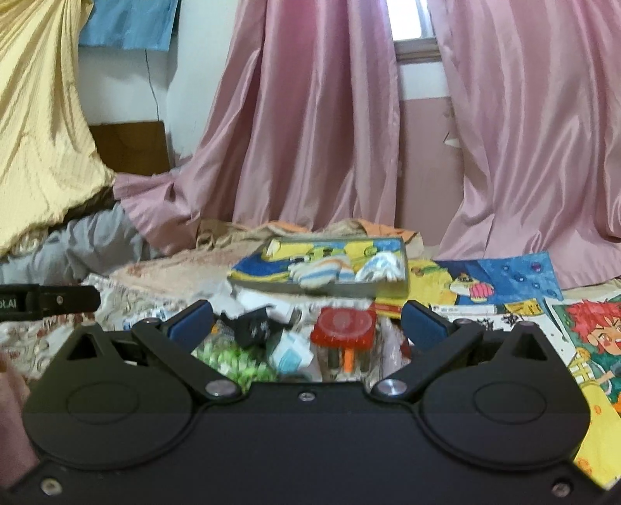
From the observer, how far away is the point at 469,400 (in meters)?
0.050

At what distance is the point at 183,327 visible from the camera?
0.096 metres

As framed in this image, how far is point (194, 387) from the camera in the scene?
0.057 m

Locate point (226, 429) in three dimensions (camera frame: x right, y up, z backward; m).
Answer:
(-0.017, -0.034, -0.046)

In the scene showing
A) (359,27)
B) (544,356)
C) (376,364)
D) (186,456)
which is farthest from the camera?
(359,27)

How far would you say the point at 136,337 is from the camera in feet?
0.239

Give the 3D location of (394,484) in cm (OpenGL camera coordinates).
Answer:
(1.3, -3.9, -3.5)

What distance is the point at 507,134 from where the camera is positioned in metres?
0.518

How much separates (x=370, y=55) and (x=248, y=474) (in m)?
0.856

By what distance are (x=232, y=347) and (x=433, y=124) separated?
0.725 metres

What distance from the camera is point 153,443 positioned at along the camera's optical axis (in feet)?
0.129

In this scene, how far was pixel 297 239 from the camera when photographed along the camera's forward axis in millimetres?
825

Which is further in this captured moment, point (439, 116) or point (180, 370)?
point (439, 116)

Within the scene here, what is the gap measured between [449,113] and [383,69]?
0.723 feet

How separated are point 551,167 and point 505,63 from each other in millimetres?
268

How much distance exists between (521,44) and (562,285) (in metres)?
0.583

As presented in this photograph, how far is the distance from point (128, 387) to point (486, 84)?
76.1 cm

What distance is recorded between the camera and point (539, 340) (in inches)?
2.61

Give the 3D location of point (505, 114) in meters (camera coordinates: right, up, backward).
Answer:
(0.439, 0.306, -0.512)

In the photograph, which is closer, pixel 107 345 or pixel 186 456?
pixel 186 456

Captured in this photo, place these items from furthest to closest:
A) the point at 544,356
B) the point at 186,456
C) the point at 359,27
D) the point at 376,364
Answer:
the point at 359,27, the point at 376,364, the point at 544,356, the point at 186,456

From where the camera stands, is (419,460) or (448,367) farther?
(448,367)

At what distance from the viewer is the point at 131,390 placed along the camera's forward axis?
0.167 ft
